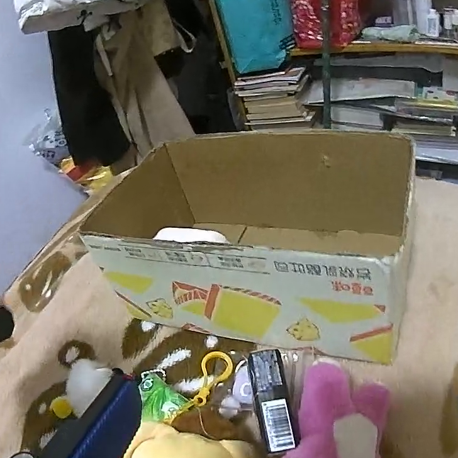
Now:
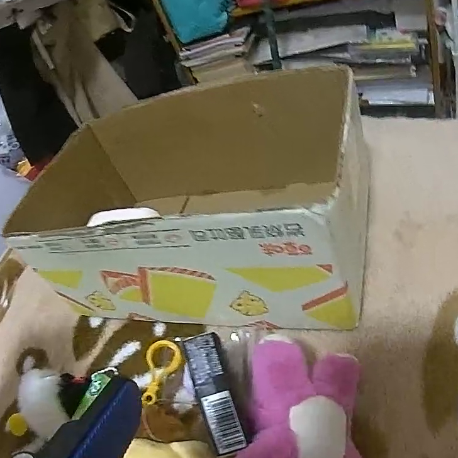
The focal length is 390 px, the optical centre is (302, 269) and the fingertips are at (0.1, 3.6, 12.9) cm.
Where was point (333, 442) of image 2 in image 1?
[365, 453]
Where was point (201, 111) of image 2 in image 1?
[272, 153]
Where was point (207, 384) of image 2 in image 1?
[267, 391]
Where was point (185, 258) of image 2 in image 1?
[260, 283]
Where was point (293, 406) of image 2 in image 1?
[336, 419]
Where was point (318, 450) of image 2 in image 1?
out of view
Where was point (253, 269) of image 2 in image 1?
[318, 301]
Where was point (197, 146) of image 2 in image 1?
[264, 183]
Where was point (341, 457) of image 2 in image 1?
out of view
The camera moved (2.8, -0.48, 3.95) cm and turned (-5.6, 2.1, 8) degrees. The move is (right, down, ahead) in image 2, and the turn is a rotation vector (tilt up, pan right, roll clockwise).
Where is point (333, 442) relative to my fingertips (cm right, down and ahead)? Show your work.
In image 1: (365, 453)
Lens distortion: too large to triangulate
Depth ≈ 18.3 cm
Right of the camera ≈ 1.6 cm
Down from the camera ≈ 8.8 cm
From the fingertips = (right, down, depth) − fingertips = (1.6, 8.8, 18.3) − (0.1, 3.6, 12.9) = (1.5, 5.2, 5.4) cm
Between the fingers? no
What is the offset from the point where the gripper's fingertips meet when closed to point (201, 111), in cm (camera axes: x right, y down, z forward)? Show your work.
In image 1: (272, 153)
Lens distortion: too large to triangulate
Depth ≈ 28.5 cm
Right of the camera ≈ -8.1 cm
Down from the camera ≈ -12.6 cm
From the fingertips = (right, down, depth) − fingertips = (-8.1, -12.6, 28.5) − (0.1, 3.6, 12.9) = (-8.2, -16.2, 15.6) cm
Between the fingers? no
